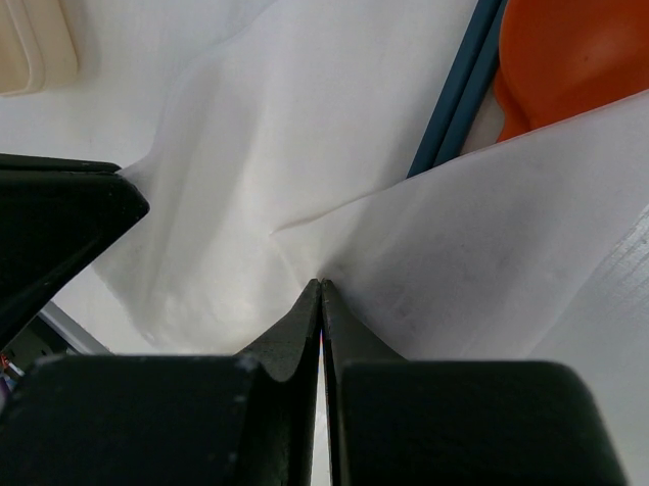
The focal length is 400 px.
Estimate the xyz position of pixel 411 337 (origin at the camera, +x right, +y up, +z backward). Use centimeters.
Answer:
(3.0, -3.2, -13.7)

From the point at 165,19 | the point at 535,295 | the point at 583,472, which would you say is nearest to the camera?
the point at 583,472

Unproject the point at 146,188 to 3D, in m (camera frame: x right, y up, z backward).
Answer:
(-0.078, 0.024, -0.176)

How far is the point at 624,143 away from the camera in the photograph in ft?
0.287

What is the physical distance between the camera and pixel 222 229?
16.2 cm

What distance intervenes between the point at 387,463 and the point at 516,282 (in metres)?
0.096

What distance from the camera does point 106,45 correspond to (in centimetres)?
15.7

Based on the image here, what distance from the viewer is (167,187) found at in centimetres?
17.0

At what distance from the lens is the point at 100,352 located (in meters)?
0.267

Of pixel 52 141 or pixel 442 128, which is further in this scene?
pixel 52 141

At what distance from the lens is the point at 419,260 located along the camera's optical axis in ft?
0.405

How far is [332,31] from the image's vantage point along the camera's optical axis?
11.3 centimetres

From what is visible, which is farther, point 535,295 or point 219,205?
point 219,205

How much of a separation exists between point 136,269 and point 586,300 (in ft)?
0.646

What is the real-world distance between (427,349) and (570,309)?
4.6cm

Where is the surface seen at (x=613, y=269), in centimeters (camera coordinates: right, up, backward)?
(7.4, -0.7, -10.1)

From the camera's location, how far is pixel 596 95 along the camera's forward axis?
0.084 m

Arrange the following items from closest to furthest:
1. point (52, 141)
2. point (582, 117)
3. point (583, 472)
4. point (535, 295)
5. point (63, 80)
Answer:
1. point (583, 472)
2. point (582, 117)
3. point (535, 295)
4. point (63, 80)
5. point (52, 141)

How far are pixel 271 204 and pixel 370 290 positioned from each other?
0.047 m

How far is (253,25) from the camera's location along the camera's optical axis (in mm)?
124

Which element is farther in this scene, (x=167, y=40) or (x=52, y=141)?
(x=52, y=141)

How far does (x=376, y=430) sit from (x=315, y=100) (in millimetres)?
111

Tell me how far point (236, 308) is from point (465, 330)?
9.8cm
